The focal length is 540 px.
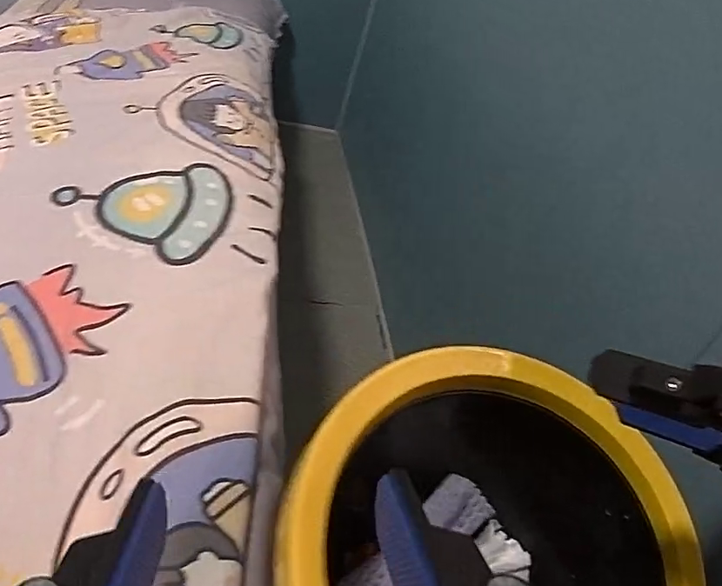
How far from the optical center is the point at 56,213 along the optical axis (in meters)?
0.42

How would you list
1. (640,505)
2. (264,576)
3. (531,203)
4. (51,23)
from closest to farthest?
1. (264,576)
2. (640,505)
3. (531,203)
4. (51,23)

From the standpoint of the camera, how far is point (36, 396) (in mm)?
287

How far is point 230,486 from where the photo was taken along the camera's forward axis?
0.947 feet

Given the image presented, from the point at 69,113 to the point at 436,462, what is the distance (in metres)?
0.56

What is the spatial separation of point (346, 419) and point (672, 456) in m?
0.33

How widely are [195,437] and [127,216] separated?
0.23m

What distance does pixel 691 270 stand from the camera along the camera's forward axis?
0.42 metres

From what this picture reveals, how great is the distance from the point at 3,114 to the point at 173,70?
26.2 centimetres

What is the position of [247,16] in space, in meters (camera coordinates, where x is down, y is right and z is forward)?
(-0.636, -0.230, 1.086)

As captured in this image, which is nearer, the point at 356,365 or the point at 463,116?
the point at 463,116

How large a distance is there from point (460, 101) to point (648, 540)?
793mm

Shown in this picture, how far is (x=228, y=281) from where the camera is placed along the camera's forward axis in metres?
0.42

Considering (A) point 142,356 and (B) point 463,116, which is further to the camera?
(B) point 463,116

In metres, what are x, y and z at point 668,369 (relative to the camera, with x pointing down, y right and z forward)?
(0.024, 0.114, 0.171)

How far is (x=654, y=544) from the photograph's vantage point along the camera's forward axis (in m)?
0.29

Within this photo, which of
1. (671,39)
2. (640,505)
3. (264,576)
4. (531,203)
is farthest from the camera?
(531,203)

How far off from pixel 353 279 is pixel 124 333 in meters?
0.90

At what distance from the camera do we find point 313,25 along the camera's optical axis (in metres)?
1.54

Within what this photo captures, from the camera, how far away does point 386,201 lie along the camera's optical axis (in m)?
1.24

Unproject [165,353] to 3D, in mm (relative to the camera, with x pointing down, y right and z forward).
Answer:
(40, -131, 343)

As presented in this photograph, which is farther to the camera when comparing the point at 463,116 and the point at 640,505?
the point at 463,116

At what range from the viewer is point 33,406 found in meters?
0.28
